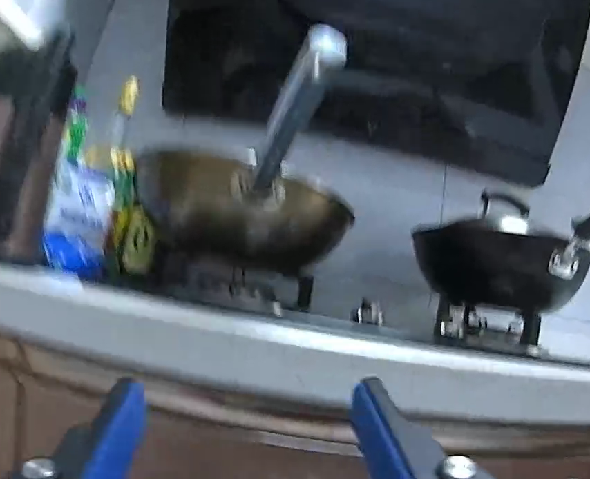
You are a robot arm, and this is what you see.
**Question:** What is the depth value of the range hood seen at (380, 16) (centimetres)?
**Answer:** roughly 67.3 cm

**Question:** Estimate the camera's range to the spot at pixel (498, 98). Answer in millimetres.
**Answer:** roughly 800 mm

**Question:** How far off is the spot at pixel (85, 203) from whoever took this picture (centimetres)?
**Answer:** roughly 55.4 cm

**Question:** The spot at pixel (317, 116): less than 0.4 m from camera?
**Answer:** no

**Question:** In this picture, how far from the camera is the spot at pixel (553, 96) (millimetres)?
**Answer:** roughly 776 mm

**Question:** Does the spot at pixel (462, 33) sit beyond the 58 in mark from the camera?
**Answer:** no

